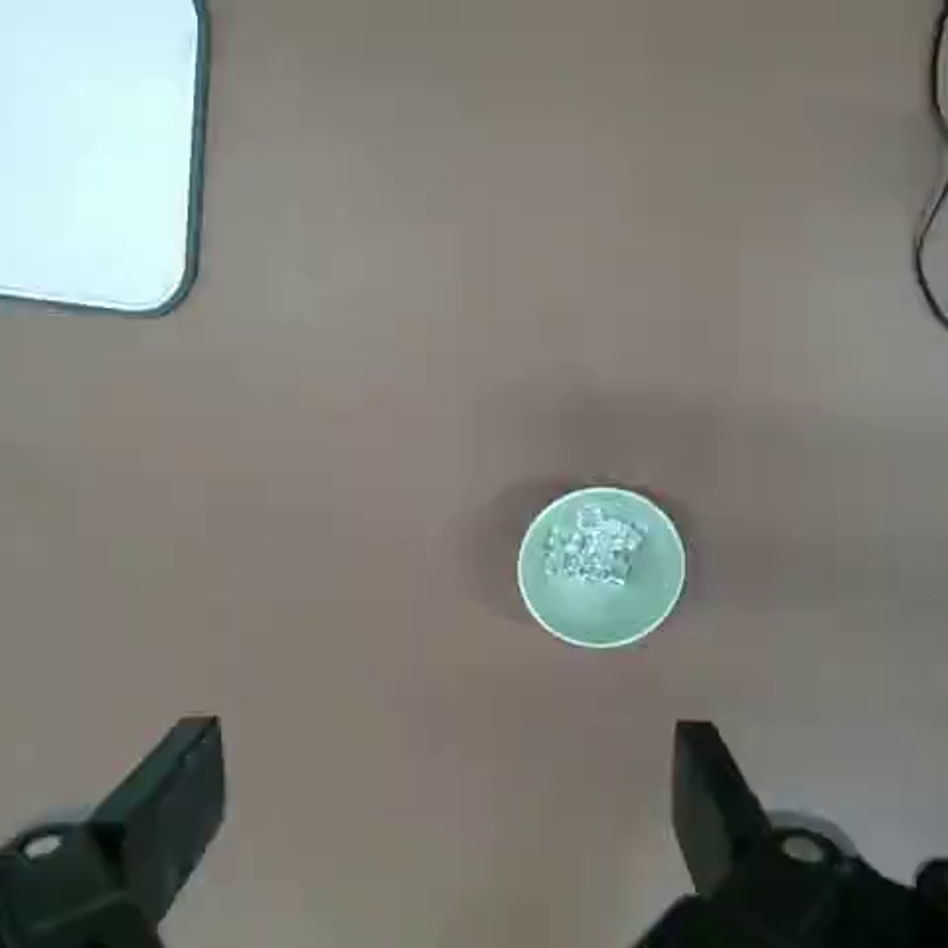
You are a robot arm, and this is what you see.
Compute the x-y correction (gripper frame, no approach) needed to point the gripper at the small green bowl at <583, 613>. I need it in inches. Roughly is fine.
right by 3 / down by 4

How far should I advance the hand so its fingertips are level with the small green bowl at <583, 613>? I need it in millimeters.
421

